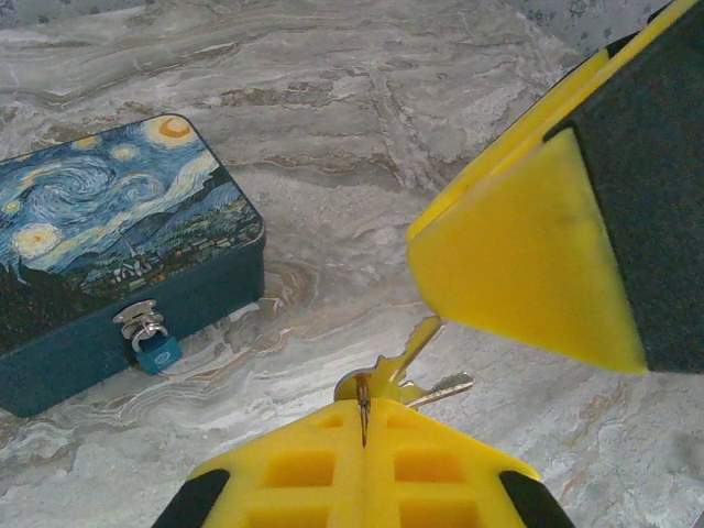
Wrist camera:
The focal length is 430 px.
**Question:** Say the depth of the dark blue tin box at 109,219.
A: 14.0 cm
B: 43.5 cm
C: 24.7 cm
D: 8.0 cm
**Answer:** C

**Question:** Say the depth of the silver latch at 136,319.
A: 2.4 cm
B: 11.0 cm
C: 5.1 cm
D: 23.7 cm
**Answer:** D

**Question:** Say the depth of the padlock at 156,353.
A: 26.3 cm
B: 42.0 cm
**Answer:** A

